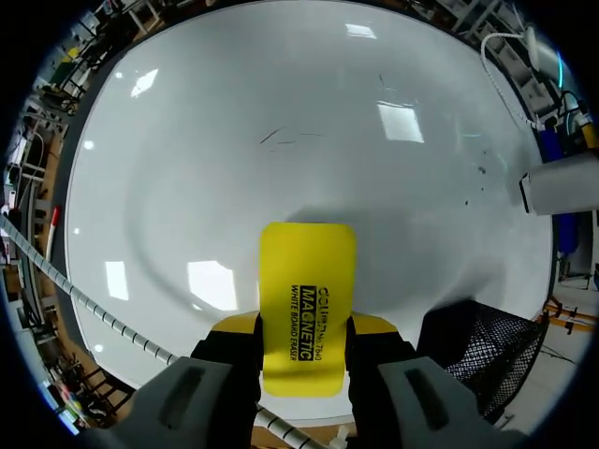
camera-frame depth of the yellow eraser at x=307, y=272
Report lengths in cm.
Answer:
9.1
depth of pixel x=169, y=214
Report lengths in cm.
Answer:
13.1
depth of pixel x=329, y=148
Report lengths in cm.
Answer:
13.6
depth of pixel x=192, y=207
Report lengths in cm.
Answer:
13.1
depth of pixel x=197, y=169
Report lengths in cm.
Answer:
13.3
